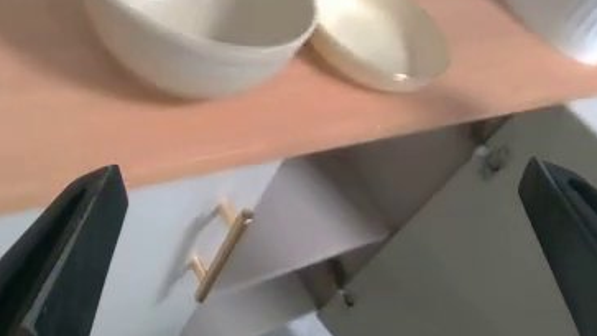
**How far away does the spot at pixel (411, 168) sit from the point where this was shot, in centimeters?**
The spot at pixel (411, 168) sits about 79.9 cm away.

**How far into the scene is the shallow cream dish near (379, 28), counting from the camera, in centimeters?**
Somewhere near 48.0 cm.

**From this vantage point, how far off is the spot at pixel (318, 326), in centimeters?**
Its depth is about 115.5 cm.

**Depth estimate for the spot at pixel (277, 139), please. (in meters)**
Somewhere near 0.318 m.

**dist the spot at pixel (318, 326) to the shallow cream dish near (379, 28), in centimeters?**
Close to 82.2 cm.

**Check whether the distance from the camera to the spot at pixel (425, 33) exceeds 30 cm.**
yes

